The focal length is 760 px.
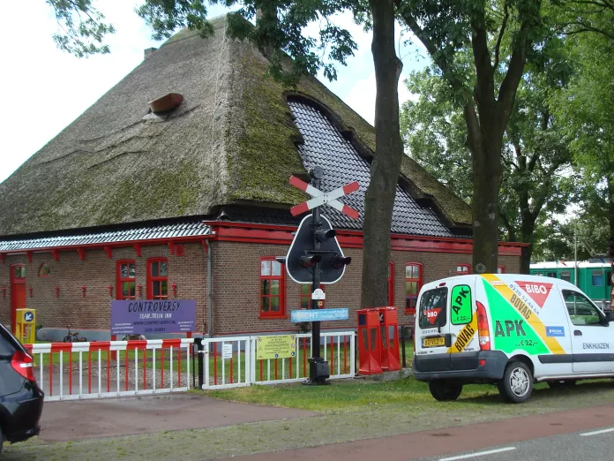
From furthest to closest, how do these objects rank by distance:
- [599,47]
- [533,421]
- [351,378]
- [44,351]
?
[599,47] > [351,378] > [44,351] > [533,421]

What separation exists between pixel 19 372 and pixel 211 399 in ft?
17.5

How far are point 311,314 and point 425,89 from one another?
95.4ft

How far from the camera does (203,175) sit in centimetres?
2343

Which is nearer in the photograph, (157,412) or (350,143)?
(157,412)

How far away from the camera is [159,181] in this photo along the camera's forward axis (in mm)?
24942

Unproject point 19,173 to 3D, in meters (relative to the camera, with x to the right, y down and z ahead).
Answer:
(-12.54, -2.48, 34.11)

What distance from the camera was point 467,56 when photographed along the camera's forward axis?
30505 mm

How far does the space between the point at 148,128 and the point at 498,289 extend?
19941 mm

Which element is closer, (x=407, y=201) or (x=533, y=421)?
(x=533, y=421)

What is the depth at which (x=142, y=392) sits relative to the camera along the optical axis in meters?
13.3

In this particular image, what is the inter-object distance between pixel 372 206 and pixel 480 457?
882cm

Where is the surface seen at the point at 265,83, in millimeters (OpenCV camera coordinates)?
(-1564, -5518, 28831)

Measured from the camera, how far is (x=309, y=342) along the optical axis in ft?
67.6

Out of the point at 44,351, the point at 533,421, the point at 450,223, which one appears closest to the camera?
the point at 533,421

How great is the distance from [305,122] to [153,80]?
8.11 metres

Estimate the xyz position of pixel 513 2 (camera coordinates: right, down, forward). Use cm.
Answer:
(406, -448, 1481)

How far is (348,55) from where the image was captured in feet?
57.6

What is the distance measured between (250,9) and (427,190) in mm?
14399

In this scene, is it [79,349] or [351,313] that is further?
[351,313]

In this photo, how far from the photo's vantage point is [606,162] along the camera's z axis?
23.1 metres

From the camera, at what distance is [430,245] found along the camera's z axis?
28032 millimetres

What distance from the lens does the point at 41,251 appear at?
28020mm
